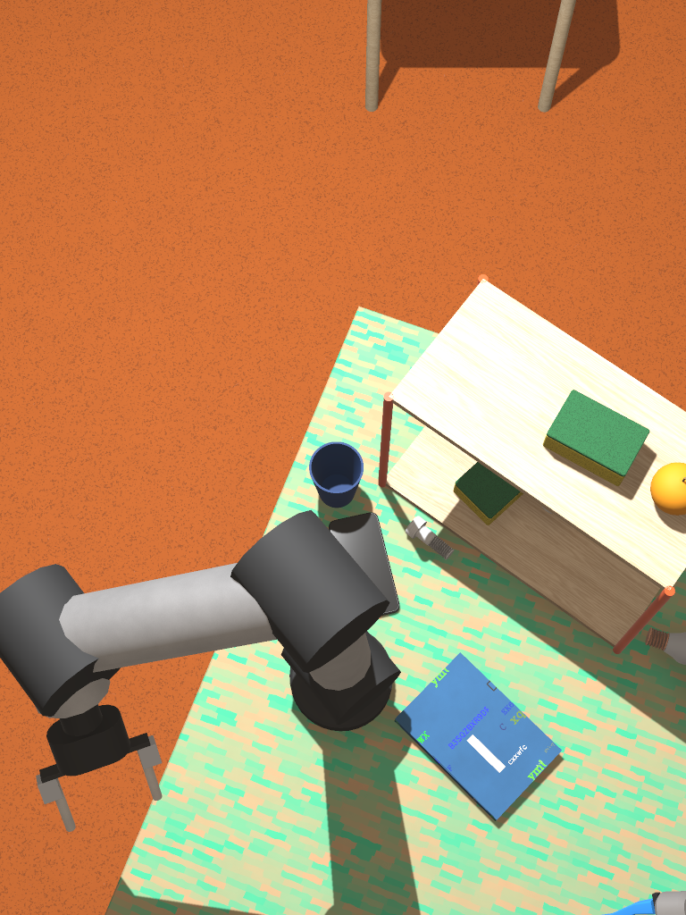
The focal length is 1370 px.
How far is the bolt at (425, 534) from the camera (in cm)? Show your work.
Physical size ≈ 7.2 cm
Edges: (410, 522), (450, 555)
Size in pixels = sqrt((450 - 410)^2 + (555 - 522)^2) = 52 px
Depth = focal length * physical size / size in pixels = 1370 * 7.2 / 52 = 189.7 cm
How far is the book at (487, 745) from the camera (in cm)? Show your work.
Physical size ≈ 18.5 cm
Edges: (426, 686), (528, 785)
Size in pixels = sqrt((528 - 426)^2 + (785 - 686)^2) = 142 px
Depth = focal length * physical size / size in pixels = 1370 * 18.5 / 142 = 178.5 cm
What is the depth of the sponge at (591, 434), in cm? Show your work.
Physical size ≈ 10.2 cm
Edges: (556, 416), (634, 458)
Size in pixels = sqrt((634 - 556)^2 + (458 - 416)^2) = 89 px
Depth = focal length * physical size / size in pixels = 1370 * 10.2 / 89 = 157.0 cm
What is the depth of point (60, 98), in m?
3.035
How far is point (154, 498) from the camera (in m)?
2.719
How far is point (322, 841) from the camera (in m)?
1.803
